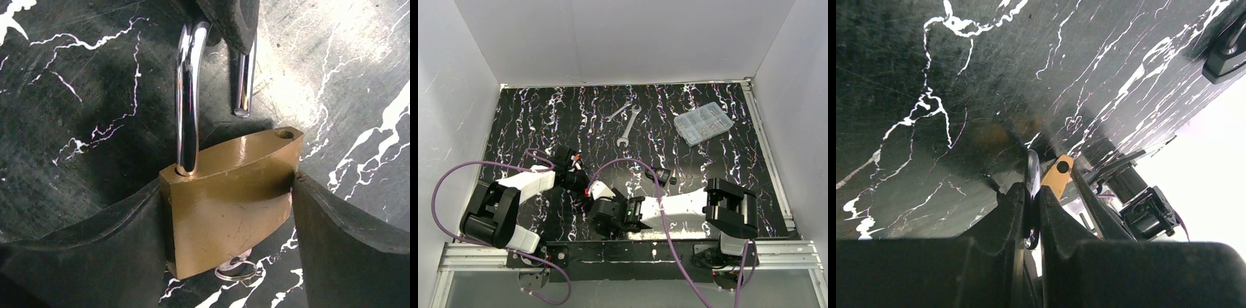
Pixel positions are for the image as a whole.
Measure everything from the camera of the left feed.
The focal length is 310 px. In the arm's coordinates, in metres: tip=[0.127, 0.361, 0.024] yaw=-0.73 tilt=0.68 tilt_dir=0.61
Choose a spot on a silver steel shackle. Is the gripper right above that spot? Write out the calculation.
Silver steel shackle: pixel (186, 91)
Where the gripper would land: (221, 175)
Error right in the image ~ -0.016 m
Error up in the image ~ 0.042 m
Image right, in the arm's axes = (cos(yaw), sin(yaw)) = (cos(-0.73), sin(-0.73)) = (0.745, -0.667)
Image up, in the arm's axes = (-sin(yaw), cos(yaw)) = (0.667, 0.745)
Move = error right * image right + error up * image up = -0.016 * (0.745, -0.667) + 0.042 * (0.667, 0.745) = (0.016, 0.042) m
Target = tip + move = (0.127, 0.361) + (0.016, 0.042) = (0.143, 0.403) m
Length of the move = sqrt(0.016**2 + 0.042**2) = 0.045 m
Lined up (within 0.02 m)? 0.045 >= 0.02, so no
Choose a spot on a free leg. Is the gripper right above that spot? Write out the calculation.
Free leg: pixel (244, 85)
Where the gripper would land: (221, 175)
Error right in the image ~ 0.012 m
Error up in the image ~ 0.043 m
Image right, in the arm's axes = (cos(yaw), sin(yaw)) = (cos(-0.73), sin(-0.73)) = (0.745, -0.667)
Image up, in the arm's axes = (-sin(yaw), cos(yaw)) = (0.667, 0.745)
Move = error right * image right + error up * image up = 0.012 * (0.745, -0.667) + 0.043 * (0.667, 0.745) = (0.038, 0.024) m
Target = tip + move = (0.127, 0.361) + (0.038, 0.024) = (0.165, 0.385) m
Length of the move = sqrt(0.038**2 + 0.024**2) = 0.045 m
Lined up (within 0.02 m)? 0.045 >= 0.02, so no
